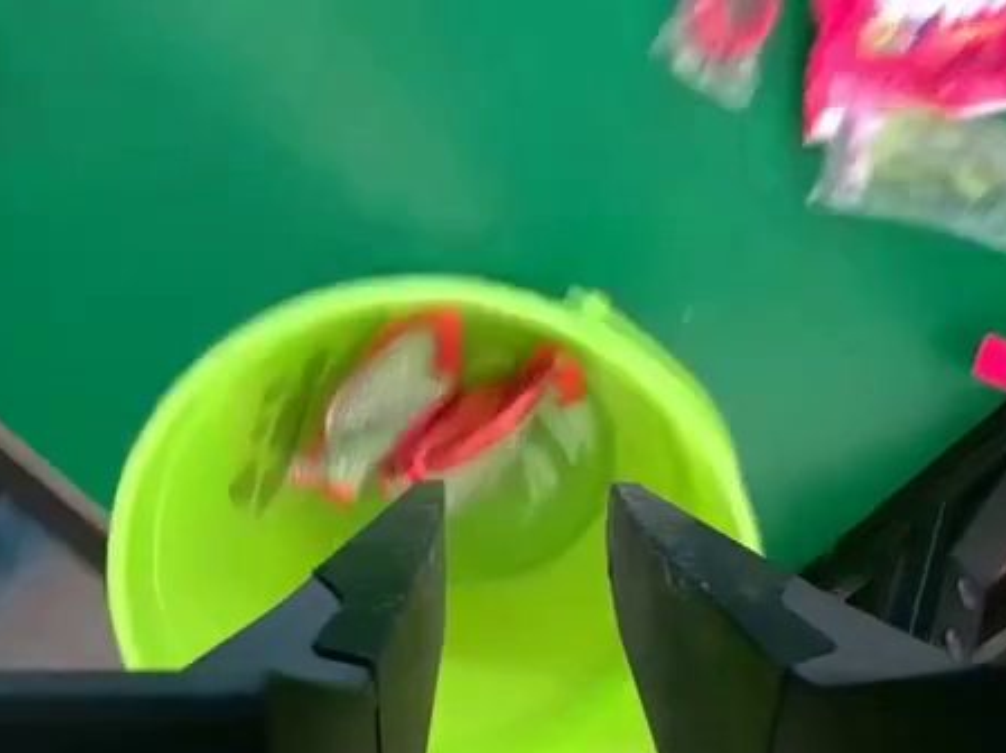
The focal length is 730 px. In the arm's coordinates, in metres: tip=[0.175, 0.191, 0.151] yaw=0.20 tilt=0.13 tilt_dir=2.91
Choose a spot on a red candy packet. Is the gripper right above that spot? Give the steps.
Red candy packet: pixel (969, 57)
Going straight down, the gripper lands at: (561, 319)
Error right in the picture ≈ 0.121 m
Error up in the picture ≈ 0.084 m
Picture right, in the arm's axes = (cos(yaw), sin(yaw)) = (cos(0.20), sin(0.20)) = (0.980, 0.199)
Picture up, in the arm's axes = (-sin(yaw), cos(yaw)) = (-0.199, 0.980)
Move = error right × picture right + error up × picture up = 0.121 × (0.980, 0.199) + 0.084 × (-0.199, 0.980) = (0.102, 0.106) m
New position = tip + move = (0.175, 0.191) + (0.102, 0.106) = (0.277, 0.297) m
Distance to move = √(0.102² + 0.106²) = 0.147 m
Lined up (within 0.02 m)? 0.147 ≥ 0.02, so no
